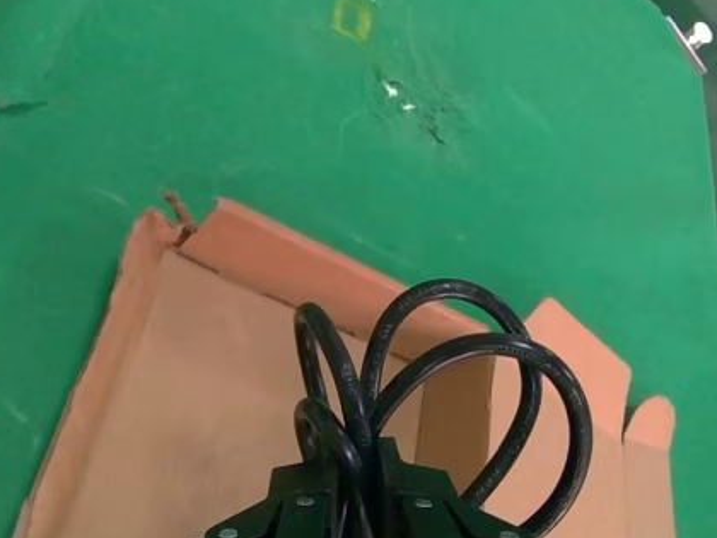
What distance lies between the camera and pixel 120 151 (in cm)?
34.9

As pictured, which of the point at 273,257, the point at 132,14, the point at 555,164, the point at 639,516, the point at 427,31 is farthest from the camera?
the point at 555,164

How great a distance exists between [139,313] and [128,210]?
58 mm

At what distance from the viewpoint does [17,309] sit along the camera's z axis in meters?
0.297

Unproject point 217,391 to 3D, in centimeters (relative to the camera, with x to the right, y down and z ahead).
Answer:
(-7.2, 6.2, 34.1)

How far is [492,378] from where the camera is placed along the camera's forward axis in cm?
38.1

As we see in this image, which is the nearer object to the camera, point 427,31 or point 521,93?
point 427,31

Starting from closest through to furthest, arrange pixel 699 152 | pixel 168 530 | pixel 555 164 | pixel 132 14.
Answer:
pixel 168 530, pixel 132 14, pixel 555 164, pixel 699 152

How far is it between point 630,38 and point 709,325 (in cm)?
31.4

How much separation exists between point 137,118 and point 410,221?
0.192 m

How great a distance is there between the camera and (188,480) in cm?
31.9

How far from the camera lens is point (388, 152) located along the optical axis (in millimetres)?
464

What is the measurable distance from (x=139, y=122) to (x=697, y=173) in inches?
23.00

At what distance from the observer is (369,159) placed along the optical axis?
0.453m

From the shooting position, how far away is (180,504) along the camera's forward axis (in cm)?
31.4

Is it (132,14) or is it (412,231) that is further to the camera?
(412,231)

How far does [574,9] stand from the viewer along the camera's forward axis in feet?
2.205

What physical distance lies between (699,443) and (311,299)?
366 millimetres

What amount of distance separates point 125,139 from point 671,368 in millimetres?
463

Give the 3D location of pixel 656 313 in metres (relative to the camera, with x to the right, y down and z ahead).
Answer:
(0.249, 0.036, 0.583)

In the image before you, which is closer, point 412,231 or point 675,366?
point 412,231

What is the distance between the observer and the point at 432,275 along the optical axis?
17.82 inches

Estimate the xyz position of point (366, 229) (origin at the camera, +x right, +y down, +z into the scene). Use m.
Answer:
(0.004, -0.026, 0.432)
